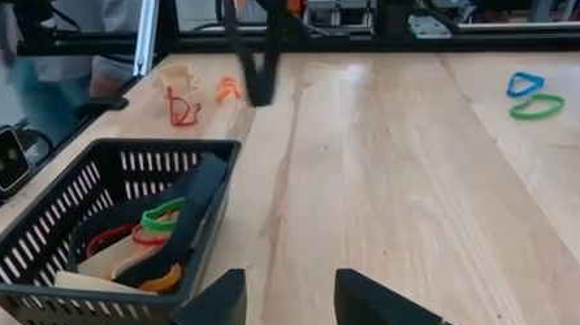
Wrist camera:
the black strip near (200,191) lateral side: Left
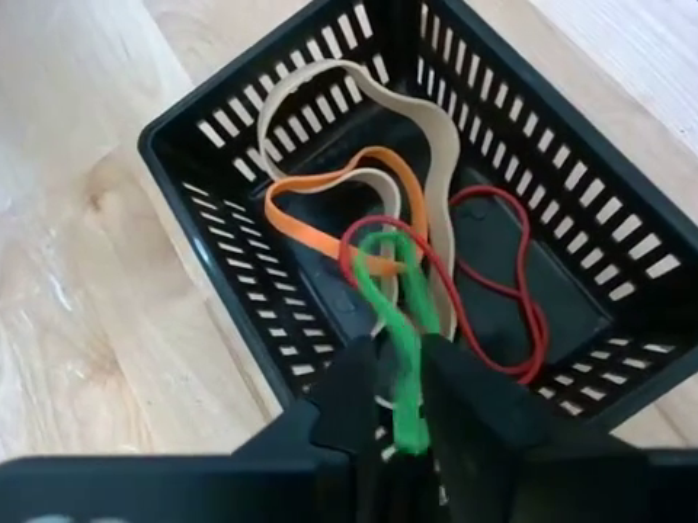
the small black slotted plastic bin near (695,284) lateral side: Right
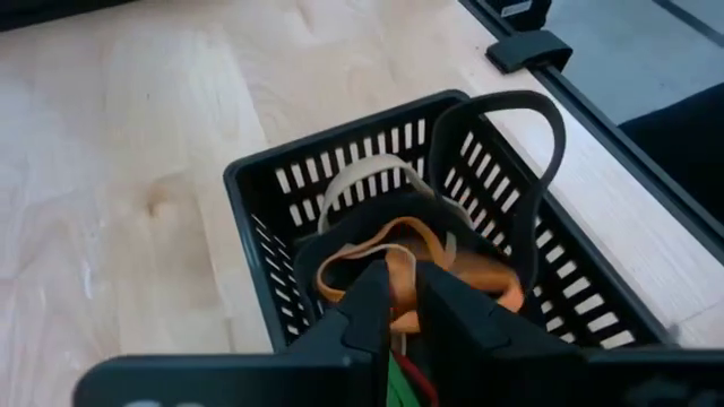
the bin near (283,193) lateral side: Left
